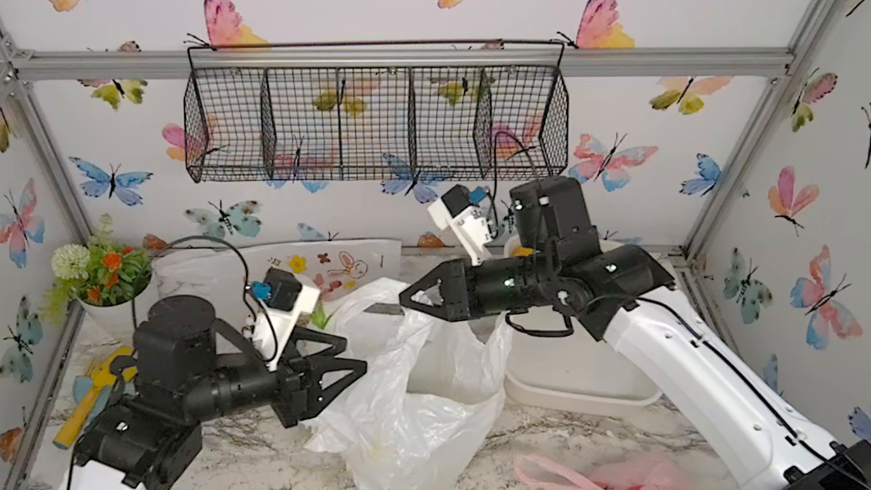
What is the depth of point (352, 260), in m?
1.16
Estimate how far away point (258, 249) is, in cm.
117.1
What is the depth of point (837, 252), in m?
0.91
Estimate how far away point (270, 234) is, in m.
1.25
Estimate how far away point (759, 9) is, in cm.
92.0
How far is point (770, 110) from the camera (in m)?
1.00
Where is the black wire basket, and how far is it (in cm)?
(272, 110), 99.8 cm
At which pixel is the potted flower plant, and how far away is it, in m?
(109, 281), 0.991 m
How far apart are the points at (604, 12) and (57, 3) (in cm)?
79.0
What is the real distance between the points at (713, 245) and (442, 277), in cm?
79.1
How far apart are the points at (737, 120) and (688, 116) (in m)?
0.08
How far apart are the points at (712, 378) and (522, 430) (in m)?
0.51
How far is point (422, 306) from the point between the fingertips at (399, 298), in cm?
3.8
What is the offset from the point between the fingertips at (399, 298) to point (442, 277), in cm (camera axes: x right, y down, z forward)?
4.4, -2.2, -4.8
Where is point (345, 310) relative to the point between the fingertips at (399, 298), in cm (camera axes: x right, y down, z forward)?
-6.5, 1.4, 2.7
